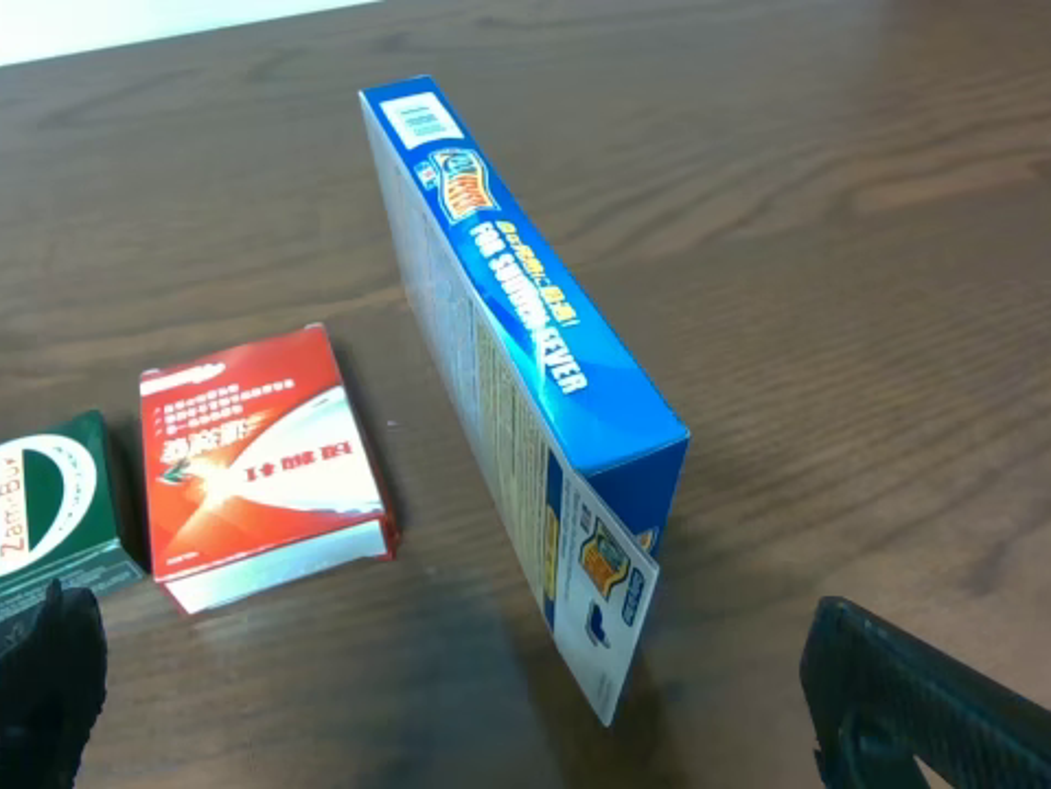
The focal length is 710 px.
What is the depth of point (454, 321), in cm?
21.0
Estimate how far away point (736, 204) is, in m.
0.347
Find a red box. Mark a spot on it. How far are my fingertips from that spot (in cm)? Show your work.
Where the fingertips would meet: at (449, 652), depth: about 9.5 cm
Red box: at (266, 502), depth: about 22.3 cm
Ahead = object depth - fingertip depth = 22.3 - 9.5 = 12.8 cm
Right of the fingertips: about -5.8 cm
Down from the fingertips: about 0.0 cm
Total distance = sqrt(ahead^2 + right^2 + down^2) = sqrt(12.8^2 + (-5.8)^2 + 0.0^2) = 14.1 cm
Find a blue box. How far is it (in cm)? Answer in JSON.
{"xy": [576, 435], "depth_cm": 14.3}
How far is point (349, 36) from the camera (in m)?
0.503
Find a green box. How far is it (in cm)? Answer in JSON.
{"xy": [27, 527], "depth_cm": 22.6}
